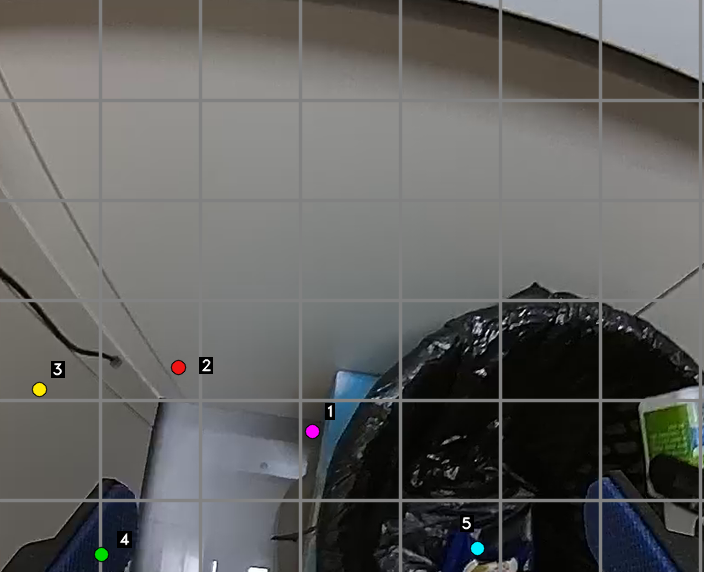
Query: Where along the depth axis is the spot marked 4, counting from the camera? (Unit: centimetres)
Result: It's roughly 8.2 cm from the lens.
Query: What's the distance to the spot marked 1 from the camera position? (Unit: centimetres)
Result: 84.7 cm, roughly.
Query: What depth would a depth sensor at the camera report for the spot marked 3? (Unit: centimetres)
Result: 38.4 cm.
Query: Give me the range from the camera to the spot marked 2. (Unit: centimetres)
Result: That's 60.5 cm.
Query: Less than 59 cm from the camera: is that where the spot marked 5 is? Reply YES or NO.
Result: YES
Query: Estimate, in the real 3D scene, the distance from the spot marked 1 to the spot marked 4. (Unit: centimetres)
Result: Somewhere around 78.6 cm.
